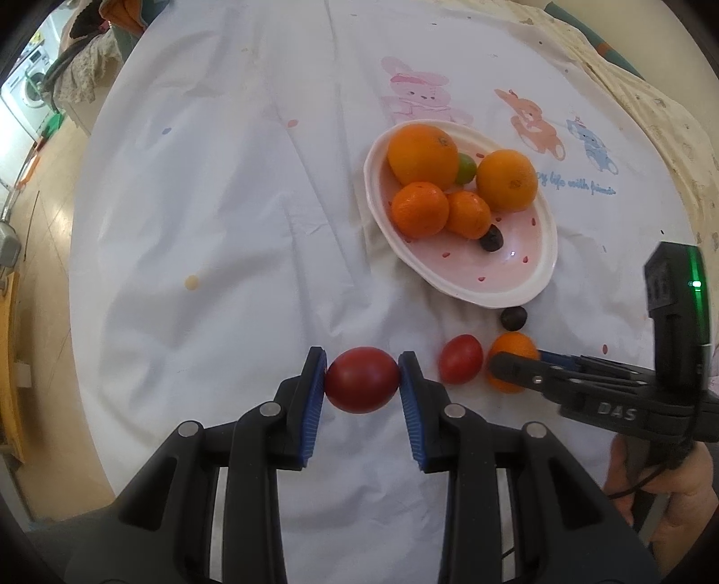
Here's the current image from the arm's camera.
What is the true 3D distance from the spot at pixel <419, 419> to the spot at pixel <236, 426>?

Approx. 0.054 m

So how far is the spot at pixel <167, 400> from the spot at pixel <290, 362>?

Approx. 0.090 m

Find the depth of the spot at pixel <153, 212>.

Approx. 0.164 m

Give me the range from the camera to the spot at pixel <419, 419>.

Approx. 0.076 m

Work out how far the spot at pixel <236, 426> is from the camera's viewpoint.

Approx. 0.067 m

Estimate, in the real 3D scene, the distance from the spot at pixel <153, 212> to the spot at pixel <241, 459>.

Approx. 0.199 m

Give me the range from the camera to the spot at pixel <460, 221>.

Approx. 0.200 m

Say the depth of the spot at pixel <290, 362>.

Approx. 0.164 m

